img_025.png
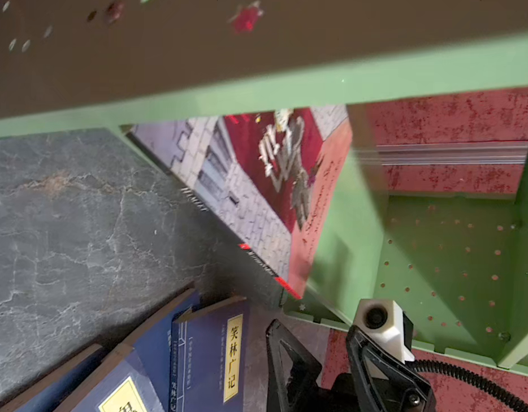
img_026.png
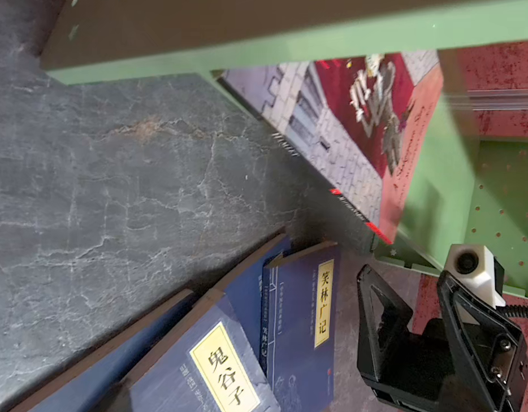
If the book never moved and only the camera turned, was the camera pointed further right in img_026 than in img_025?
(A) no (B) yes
(A)

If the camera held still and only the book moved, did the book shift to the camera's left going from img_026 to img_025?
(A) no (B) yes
(B)

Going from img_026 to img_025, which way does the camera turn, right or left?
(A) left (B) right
(B)

